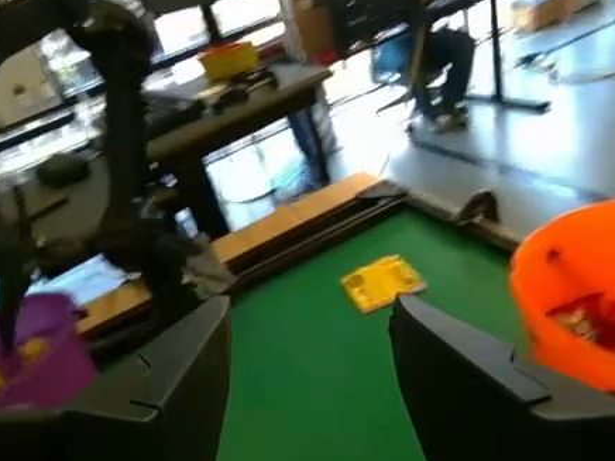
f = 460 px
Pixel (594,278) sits 37.7 cm from the camera.
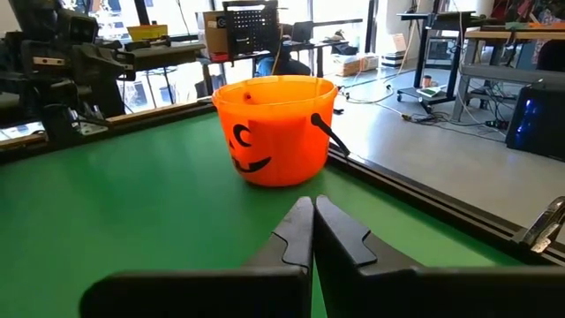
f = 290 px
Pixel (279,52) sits 256.9 cm from the camera.
